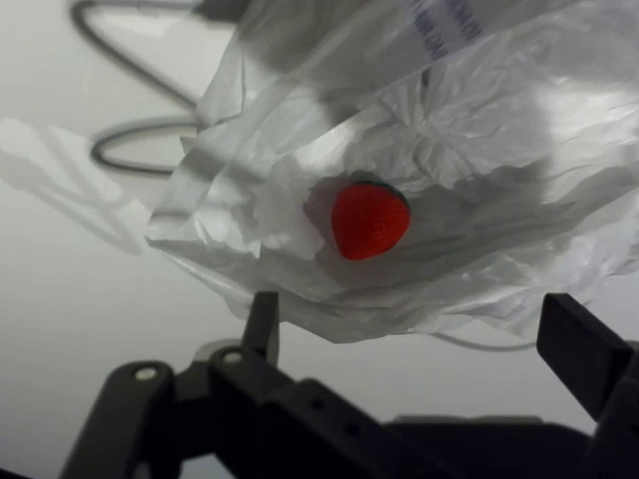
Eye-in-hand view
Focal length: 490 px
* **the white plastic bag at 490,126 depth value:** 26.5 centimetres.
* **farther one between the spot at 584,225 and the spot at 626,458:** The spot at 584,225.
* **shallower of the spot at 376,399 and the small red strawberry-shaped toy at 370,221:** The small red strawberry-shaped toy at 370,221.
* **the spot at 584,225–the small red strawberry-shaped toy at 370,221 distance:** 13.1 centimetres.
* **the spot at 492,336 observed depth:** 40.4 centimetres.
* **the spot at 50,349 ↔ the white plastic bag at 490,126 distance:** 36.8 centimetres.
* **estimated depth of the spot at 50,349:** 39.5 centimetres.
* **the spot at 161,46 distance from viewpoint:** 24.7 centimetres.
